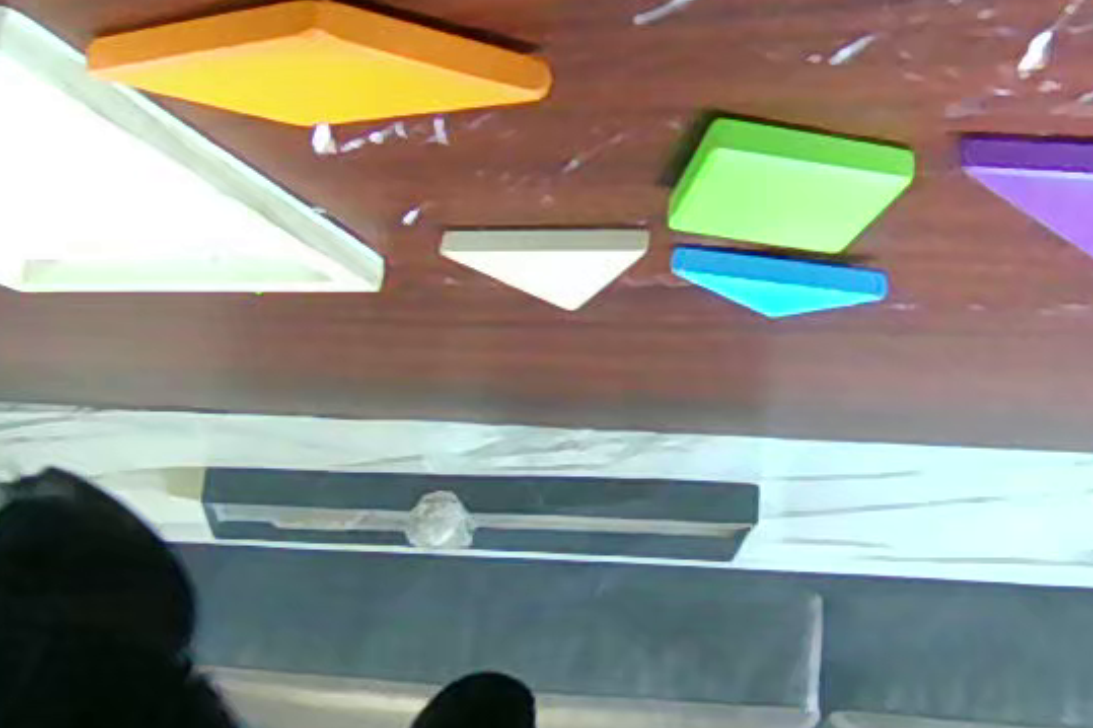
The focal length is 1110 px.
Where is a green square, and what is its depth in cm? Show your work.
Location: (781, 187)
Opposite edges: (686, 171), (890, 205)
Span in the image = √((890 − 686)² + (205 − 171)²) = 207 px
True span ≈ 5.1 cm
Depth = focal length × true span / span in the image = 1110 × 5.1 / 207 = 27.3 cm
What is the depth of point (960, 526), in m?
0.638
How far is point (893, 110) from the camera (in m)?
0.235
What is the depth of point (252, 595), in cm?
74.6
